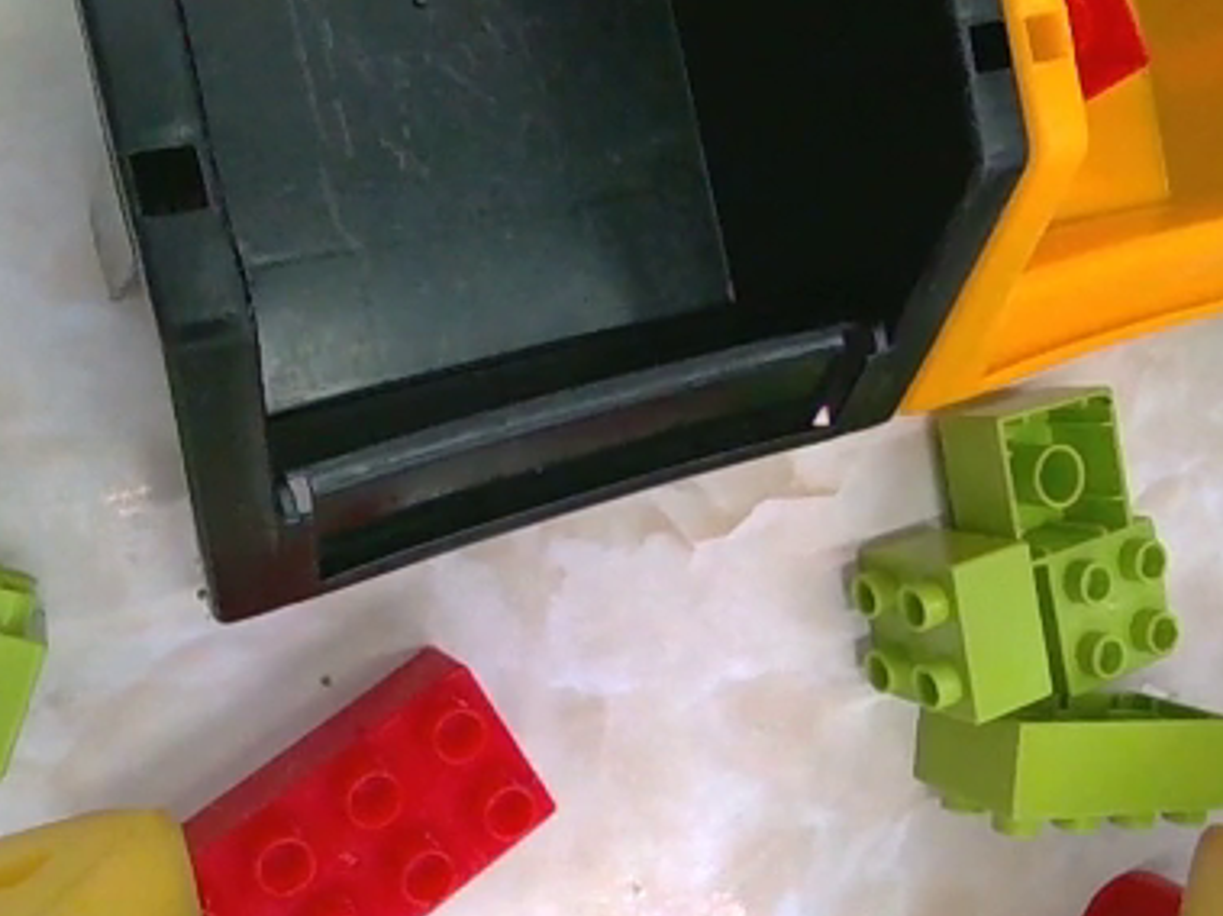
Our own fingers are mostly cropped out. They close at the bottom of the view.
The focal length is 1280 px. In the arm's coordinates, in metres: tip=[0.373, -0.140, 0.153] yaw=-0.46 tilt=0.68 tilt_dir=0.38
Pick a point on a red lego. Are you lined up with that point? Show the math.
Red lego: pixel (411, 788)
Spot straight below the gripper: (303, 647)
Offset right in the picture: about 0.014 m
Offset up in the picture: about -0.021 m
Picture right, in the arm's axes = (cos(yaw), sin(yaw)) = (cos(-0.46), sin(-0.46)) = (0.896, -0.444)
Picture up, in the arm's axes = (-sin(yaw), cos(yaw)) = (0.444, 0.896)
Move = offset right * picture right + offset up * picture up = 0.014 * (0.896, -0.444) + (-0.021) * (0.444, 0.896) = (0.003, -0.025) m
New position = tip + move = (0.373, -0.140) + (0.003, -0.025) = (0.376, -0.165) m
Length of the move = sqrt(0.003^2 + (-0.025)^2) = 0.025 m
Lined up (within 0.02 m)? 0.025 >= 0.02, so no
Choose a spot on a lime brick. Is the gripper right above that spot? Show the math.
Lime brick: pixel (947, 601)
Spot straight below the gripper: (303, 647)
Offset right in the picture: about 0.112 m
Offset up in the picture: about 0.005 m
Picture right, in the arm's axes = (cos(yaw), sin(yaw)) = (cos(-0.46), sin(-0.46)) = (0.896, -0.444)
Picture up, in the arm's axes = (-sin(yaw), cos(yaw)) = (0.444, 0.896)
Move = offset right * picture right + offset up * picture up = 0.112 * (0.896, -0.444) + 0.005 * (0.444, 0.896) = (0.103, -0.045) m
New position = tip + move = (0.373, -0.140) + (0.103, -0.045) = (0.476, -0.185) m
Length of the move = sqrt(0.103^2 + (-0.045)^2) = 0.112 m
Lined up (within 0.02 m)? 0.112 >= 0.02, so no
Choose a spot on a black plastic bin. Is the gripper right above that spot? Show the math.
Black plastic bin: pixel (546, 37)
Spot straight below the gripper: (303, 647)
Offset right in the picture: about 0.041 m
Offset up in the picture: about 0.109 m
Picture right, in the arm's axes = (cos(yaw), sin(yaw)) = (cos(-0.46), sin(-0.46)) = (0.896, -0.444)
Picture up, in the arm's axes = (-sin(yaw), cos(yaw)) = (0.444, 0.896)
Move = offset right * picture right + offset up * picture up = 0.041 * (0.896, -0.444) + 0.109 * (0.444, 0.896) = (0.085, 0.079) m
New position = tip + move = (0.373, -0.140) + (0.085, 0.079) = (0.458, -0.061) m
Length of the move = sqrt(0.085^2 + 0.079^2) = 0.116 m
Lined up (within 0.02 m)? 0.116 >= 0.02, so no
